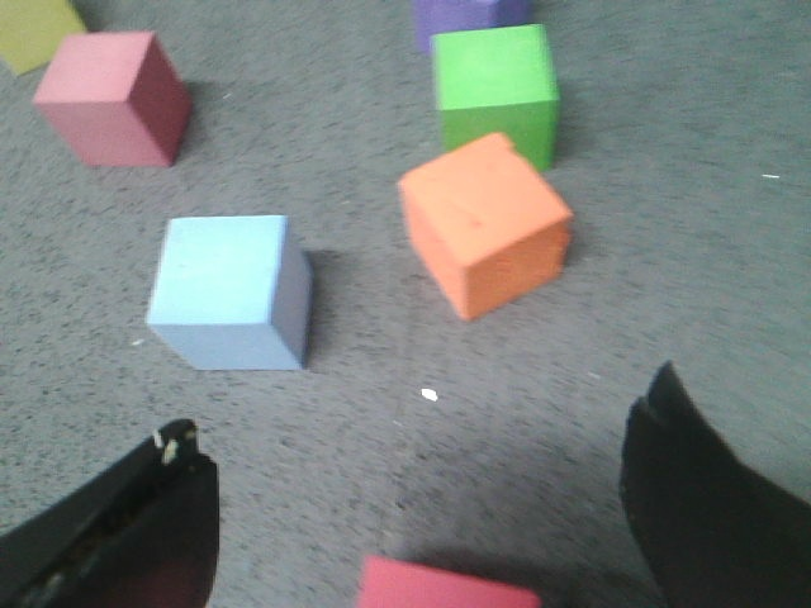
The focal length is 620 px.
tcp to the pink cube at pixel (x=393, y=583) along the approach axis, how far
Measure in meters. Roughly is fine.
0.08 m
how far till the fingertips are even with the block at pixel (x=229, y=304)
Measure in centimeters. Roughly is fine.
17 cm
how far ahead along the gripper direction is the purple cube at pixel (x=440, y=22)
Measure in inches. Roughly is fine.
14 in
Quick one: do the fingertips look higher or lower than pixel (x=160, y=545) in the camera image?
Higher
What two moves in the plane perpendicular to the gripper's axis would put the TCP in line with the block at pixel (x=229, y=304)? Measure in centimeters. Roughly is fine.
Left: 9 cm, down: 4 cm
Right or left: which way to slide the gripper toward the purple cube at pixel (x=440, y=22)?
Right
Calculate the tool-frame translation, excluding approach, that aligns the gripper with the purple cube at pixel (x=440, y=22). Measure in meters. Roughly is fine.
Right: 0.02 m, up: 0.09 m
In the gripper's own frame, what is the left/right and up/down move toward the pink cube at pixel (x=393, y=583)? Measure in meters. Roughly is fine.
Left: 0.01 m, down: 0.11 m
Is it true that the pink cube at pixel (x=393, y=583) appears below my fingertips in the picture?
Yes
